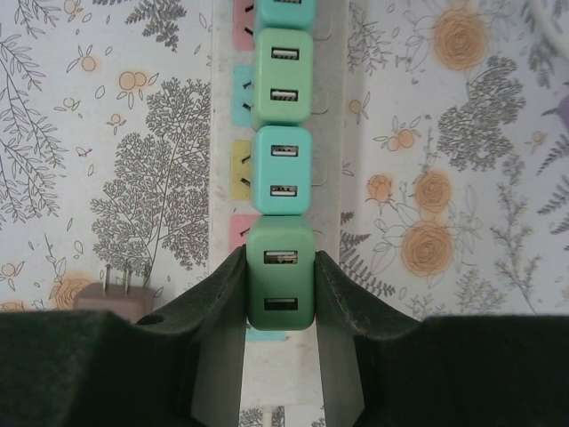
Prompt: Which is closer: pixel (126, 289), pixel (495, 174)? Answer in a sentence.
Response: Depth-wise, of pixel (126, 289) and pixel (495, 174), the nearer is pixel (126, 289).

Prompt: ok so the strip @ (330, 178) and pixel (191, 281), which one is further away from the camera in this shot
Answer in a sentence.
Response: Of the pair the strip @ (330, 178) and pixel (191, 281), the one farther out is pixel (191, 281).

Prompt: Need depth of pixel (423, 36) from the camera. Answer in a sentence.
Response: In camera coordinates, pixel (423, 36) has a depth of 0.238 m.

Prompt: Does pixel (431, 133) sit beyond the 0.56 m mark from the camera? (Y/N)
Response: N

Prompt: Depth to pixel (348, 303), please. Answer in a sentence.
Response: Pixel (348, 303) appears at a camera distance of 0.087 m.

